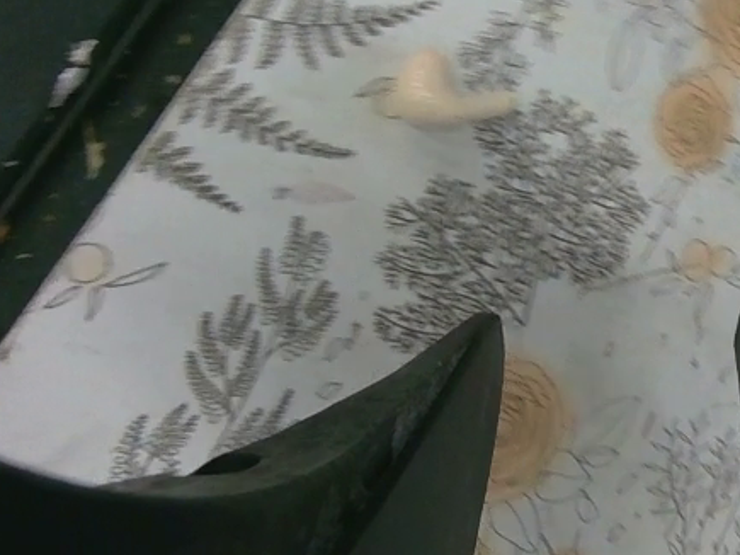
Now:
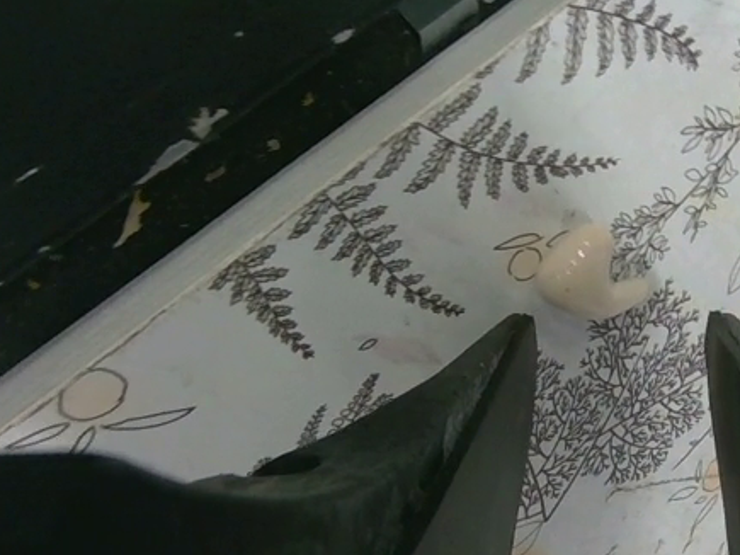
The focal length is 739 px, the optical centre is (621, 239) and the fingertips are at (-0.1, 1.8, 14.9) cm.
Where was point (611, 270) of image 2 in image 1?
[475, 92]
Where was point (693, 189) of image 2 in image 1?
[525, 7]
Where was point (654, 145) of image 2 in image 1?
out of view
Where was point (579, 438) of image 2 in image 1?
[519, 246]
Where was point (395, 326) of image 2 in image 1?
[299, 174]
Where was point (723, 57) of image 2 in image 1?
out of view
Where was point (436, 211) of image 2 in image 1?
[292, 78]
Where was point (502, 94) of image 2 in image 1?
out of view
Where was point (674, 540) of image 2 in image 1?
[680, 333]
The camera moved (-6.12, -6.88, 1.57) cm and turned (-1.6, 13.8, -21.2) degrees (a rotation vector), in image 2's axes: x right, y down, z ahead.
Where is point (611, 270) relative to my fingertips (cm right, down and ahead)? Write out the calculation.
Match in image 1: (475, 92)
Lens distortion: small
Corrected for the turn = (475, 92) rotated by (1.6, -13.8, 21.2) degrees = (354, -21)
Disparity in y = -21 - 270 = -291 px
Pixels from centre = -21 - 239 = -260 px
Depth = (focal length × move down - pixels from centre × move ahead) / disparity = (739 × (-6.88) - (-260) × 1.57) / (-291) = (-5084.32 - (-408.2)) / (-291) = -4676.12 / (-291) = 16.1 cm
Right of the camera = (x - centre x) × depth / focal length = (611 - 621) × 16.1 / 739 = -0.2 cm
Down from the camera = (y - centre y) × depth / focal length = (270 - 239) × 16.1 / 739 = 0.7 cm
From the fingertips = (right, down, depth) - fingertips = (-0.2, 0.7, 16.1) - (-0.1, 1.8, 14.9) = (-0.1, -1.1, 1.2) cm
Between the fingers? no
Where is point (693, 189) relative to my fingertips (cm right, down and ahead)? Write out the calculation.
Match in image 1: (525, 7)
Lens distortion: small
Corrected for the turn = (525, 7) rotated by (1.6, -13.8, 21.2) degrees = (440, -81)
Disparity in y = -81 - 189 = -270 px
Pixels from centre = -81 - 239 = -320 px
Depth = (focal length × move down - pixels from centre × move ahead) / disparity = (739 × (-6.88) - (-320) × 1.57) / (-270) = (-5084.32 - (-502.4)) / (-270) = -4581.92 / (-270) = 17.0 cm
Right of the camera = (x - centre x) × depth / focal length = (693 - 621) × 17.0 / 739 = 1.7 cm
Down from the camera = (y - centre y) × depth / focal length = (189 - 239) × 17.0 / 739 = -1.2 cm
From the fingertips = (right, down, depth) - fingertips = (1.7, -1.2, 17.0) - (-0.1, 1.8, 14.9) = (1.8, -3.0, 2.1) cm
Between the fingers? no
